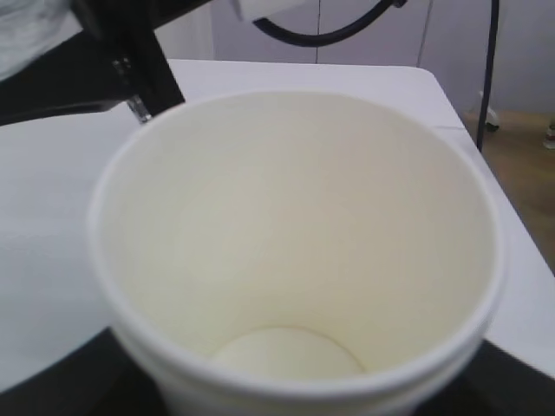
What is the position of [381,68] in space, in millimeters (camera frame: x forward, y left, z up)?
(540, -131, 159)

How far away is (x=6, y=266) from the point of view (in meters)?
0.250

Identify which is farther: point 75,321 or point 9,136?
point 9,136

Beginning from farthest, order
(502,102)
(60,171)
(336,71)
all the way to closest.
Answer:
(502,102) → (336,71) → (60,171)

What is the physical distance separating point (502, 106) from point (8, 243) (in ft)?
6.026

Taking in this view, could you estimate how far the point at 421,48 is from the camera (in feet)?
4.798

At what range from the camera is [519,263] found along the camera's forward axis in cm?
25.5

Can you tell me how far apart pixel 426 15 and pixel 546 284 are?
4.426 ft

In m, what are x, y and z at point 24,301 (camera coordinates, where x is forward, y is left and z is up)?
(0.229, 0.135, -0.057)

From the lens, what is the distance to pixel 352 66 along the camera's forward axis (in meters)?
0.547

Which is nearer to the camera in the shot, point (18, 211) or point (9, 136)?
point (18, 211)

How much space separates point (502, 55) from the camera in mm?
1584

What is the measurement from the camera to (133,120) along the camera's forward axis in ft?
1.348

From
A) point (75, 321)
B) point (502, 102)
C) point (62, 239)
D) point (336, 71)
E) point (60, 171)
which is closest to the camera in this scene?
point (75, 321)

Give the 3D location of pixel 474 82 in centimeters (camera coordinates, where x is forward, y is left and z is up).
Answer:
(155.3, -71.1, 40.1)

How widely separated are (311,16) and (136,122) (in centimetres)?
115.1

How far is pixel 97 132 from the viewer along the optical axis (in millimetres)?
390

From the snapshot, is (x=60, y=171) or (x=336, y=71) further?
(x=336, y=71)

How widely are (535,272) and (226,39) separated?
4.591 ft

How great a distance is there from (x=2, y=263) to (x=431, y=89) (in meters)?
0.433

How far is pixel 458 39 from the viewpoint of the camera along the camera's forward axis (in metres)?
1.440

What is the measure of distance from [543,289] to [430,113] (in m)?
0.233

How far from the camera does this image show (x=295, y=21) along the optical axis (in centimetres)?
141.9
